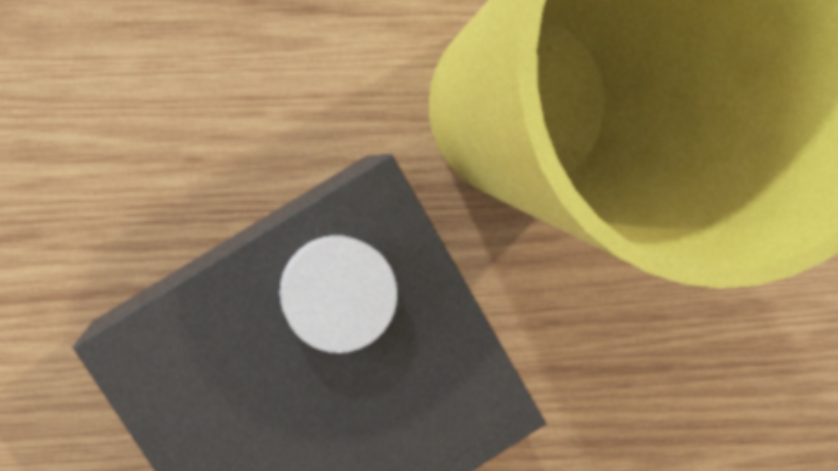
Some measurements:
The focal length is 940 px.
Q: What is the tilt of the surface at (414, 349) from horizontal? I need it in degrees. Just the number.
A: 0
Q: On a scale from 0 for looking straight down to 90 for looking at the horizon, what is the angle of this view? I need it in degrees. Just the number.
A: 13
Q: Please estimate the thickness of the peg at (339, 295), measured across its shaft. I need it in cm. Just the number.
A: 2.7
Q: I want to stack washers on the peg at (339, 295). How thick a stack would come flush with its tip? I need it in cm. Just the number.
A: 0.7
